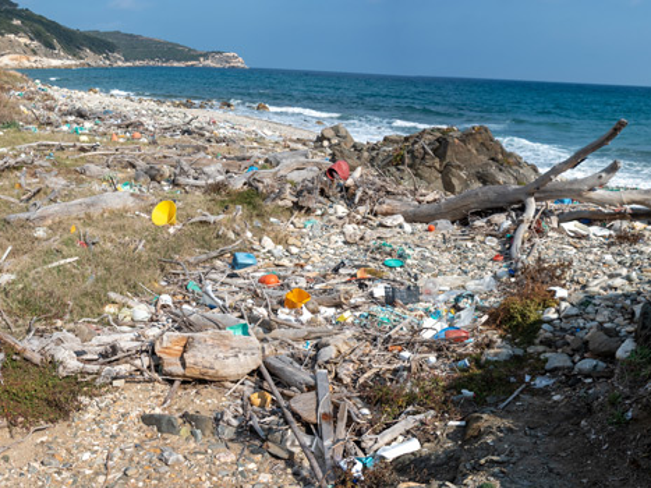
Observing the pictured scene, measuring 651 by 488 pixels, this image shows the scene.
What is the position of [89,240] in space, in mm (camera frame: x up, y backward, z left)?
(41, -7008, 2775)

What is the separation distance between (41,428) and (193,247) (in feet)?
11.5

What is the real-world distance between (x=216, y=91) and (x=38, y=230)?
148ft

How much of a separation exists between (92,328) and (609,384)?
411 cm

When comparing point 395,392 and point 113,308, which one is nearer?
point 395,392

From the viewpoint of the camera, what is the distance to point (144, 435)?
4135 millimetres

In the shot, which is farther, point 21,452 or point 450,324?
point 450,324

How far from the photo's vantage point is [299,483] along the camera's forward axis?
150 inches

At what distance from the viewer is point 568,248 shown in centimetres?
808

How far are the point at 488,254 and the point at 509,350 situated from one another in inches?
114

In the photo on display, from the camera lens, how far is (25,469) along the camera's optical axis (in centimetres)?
369

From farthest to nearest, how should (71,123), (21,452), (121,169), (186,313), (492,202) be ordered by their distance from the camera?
(71,123)
(121,169)
(492,202)
(186,313)
(21,452)

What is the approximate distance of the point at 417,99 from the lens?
53239mm

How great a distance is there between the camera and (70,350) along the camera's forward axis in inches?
187

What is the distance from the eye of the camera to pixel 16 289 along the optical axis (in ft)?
18.2

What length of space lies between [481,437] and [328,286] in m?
2.97

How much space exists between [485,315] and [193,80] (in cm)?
7063

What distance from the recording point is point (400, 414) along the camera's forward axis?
4438mm

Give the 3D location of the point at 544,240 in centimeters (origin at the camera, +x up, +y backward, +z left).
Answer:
(5, -846, -294)

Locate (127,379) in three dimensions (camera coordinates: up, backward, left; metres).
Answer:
(-1.06, -4.65, 1.54)

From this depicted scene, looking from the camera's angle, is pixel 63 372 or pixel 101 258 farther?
pixel 101 258

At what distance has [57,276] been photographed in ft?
19.5

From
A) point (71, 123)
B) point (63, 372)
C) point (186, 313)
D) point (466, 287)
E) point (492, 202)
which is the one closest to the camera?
point (63, 372)
